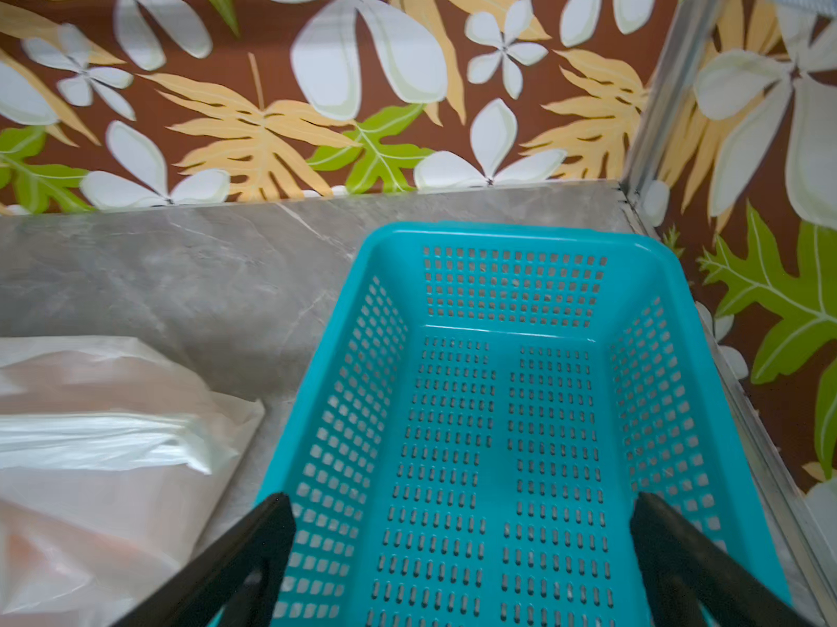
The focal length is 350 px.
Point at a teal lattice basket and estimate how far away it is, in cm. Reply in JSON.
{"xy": [510, 393], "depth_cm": 33.4}
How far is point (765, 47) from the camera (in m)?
0.329
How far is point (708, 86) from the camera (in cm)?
40.7
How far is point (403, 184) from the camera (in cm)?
55.0
